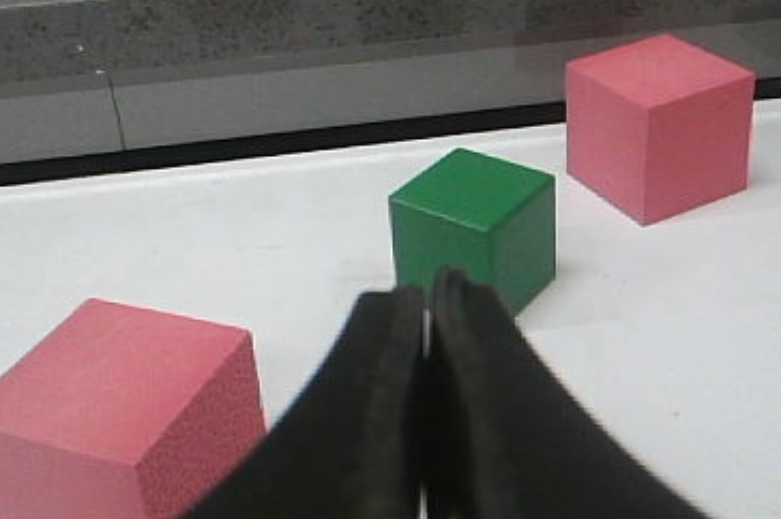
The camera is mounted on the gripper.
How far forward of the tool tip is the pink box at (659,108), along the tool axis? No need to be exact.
319 mm
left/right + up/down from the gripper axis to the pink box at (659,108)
104 mm to the right, then 80 mm down
